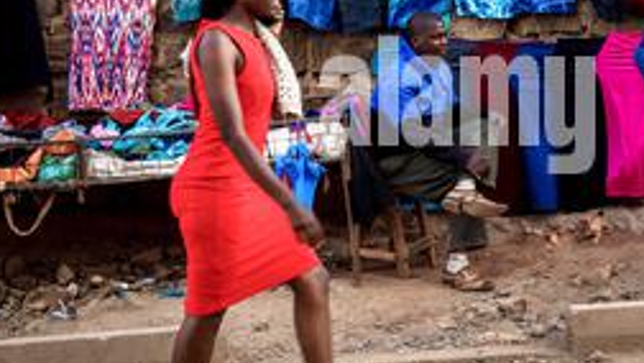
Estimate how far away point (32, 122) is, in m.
7.12
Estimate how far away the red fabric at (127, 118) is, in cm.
713.3
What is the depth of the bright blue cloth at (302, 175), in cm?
648.0
